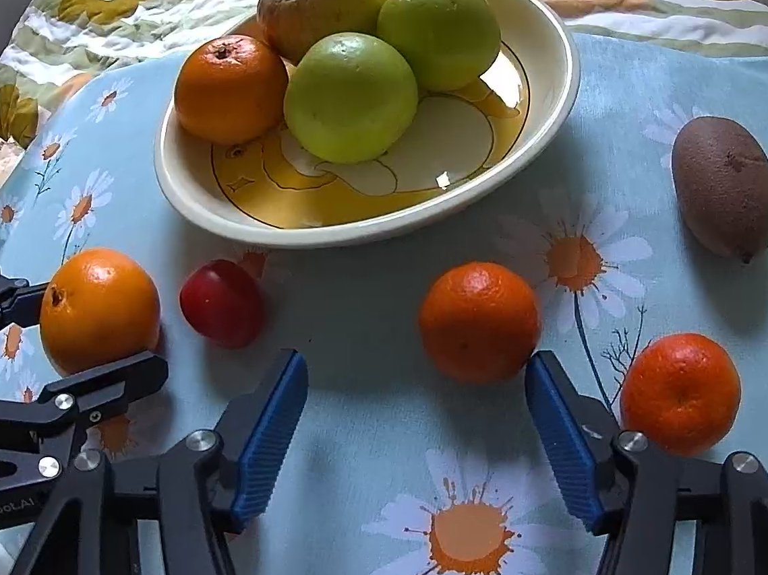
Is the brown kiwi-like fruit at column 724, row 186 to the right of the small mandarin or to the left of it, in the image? right
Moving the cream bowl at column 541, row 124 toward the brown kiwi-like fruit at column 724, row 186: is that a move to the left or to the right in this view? right
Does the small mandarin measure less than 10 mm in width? no
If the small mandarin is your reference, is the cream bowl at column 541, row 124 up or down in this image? up
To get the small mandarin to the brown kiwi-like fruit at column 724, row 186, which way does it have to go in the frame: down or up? up
